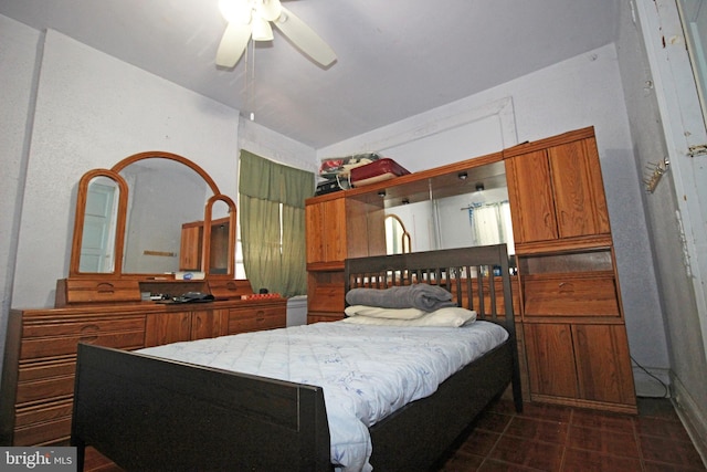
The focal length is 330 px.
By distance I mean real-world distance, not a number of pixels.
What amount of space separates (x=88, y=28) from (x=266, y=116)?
149cm

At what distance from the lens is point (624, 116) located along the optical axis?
2.48m

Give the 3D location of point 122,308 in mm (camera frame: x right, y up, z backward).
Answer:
(-1393, -439, -1988)

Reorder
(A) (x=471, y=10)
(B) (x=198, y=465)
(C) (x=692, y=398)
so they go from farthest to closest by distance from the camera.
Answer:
1. (A) (x=471, y=10)
2. (C) (x=692, y=398)
3. (B) (x=198, y=465)

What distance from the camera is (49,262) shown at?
2.17m

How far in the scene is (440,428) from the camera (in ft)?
3.80

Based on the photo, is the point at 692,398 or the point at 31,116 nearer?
the point at 692,398

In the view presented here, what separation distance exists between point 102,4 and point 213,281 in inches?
79.7

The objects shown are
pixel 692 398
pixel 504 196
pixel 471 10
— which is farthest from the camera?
pixel 504 196

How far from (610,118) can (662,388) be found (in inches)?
76.3

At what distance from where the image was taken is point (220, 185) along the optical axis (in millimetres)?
3174

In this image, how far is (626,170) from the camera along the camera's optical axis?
7.97 feet

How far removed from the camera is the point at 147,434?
97cm

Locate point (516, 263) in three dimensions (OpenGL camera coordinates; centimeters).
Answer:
(118, -20, -240)

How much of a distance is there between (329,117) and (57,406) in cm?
306

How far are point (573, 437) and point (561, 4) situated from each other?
259cm

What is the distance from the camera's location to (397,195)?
128 inches

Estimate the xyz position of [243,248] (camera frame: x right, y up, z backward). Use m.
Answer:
(-1.08, -0.12, -3.24)

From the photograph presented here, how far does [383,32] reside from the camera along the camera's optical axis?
234cm

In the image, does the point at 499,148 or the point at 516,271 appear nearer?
the point at 516,271

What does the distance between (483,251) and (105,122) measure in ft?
9.73

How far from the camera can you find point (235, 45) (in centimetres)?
192
